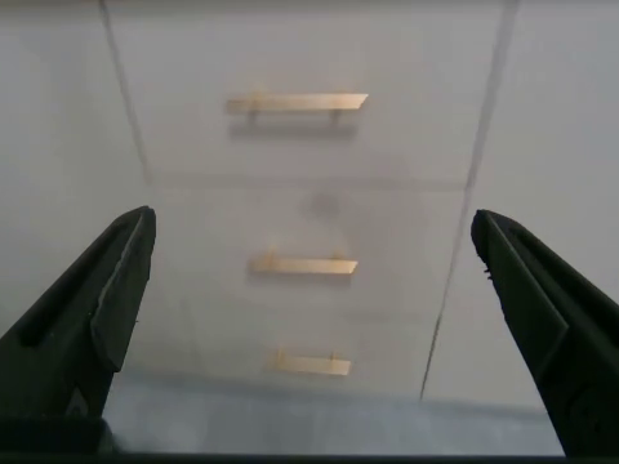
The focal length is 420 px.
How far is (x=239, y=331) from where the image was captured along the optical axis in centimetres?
74.8

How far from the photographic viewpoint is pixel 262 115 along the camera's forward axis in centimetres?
49.0

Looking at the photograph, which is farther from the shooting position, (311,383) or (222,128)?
(311,383)

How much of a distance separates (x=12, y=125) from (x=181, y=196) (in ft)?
0.761

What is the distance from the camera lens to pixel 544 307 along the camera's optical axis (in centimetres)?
9.1

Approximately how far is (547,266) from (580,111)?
1.495 ft

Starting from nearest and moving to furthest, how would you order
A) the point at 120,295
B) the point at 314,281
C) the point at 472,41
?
the point at 120,295, the point at 472,41, the point at 314,281

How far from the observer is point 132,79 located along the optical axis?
1.538 ft

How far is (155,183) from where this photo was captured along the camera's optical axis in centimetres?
55.6

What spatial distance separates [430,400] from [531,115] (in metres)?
0.577

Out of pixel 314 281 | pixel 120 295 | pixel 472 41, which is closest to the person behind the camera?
pixel 120 295

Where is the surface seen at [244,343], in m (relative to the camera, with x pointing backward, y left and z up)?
(-0.769, 0.121, -0.205)

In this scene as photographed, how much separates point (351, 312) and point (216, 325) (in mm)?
243

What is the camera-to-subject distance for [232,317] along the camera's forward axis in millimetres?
723

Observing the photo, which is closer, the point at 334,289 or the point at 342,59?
the point at 342,59

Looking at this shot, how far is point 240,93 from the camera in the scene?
0.474 meters

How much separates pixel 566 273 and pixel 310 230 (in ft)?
1.631

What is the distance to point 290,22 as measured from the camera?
42.5cm

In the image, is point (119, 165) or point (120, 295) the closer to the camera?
point (120, 295)

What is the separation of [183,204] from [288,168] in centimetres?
15.9

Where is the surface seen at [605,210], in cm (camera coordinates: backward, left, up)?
(-54.0, -36.6, 2.6)

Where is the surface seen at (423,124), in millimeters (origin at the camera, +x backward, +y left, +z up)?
(-484, -128, 122)

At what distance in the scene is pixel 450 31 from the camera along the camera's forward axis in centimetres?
42.2
